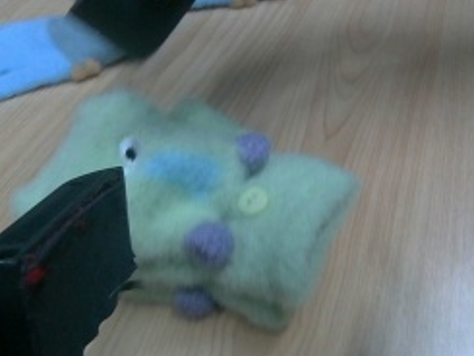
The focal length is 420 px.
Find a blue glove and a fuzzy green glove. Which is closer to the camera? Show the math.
Blue glove: pixel (16, 57), depth: about 27.3 cm
Fuzzy green glove: pixel (238, 207), depth: about 14.7 cm
Depths: 14.7 < 27.3
Closer: fuzzy green glove
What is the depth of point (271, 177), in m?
0.152
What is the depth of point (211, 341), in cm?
15.3
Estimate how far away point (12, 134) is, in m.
0.238
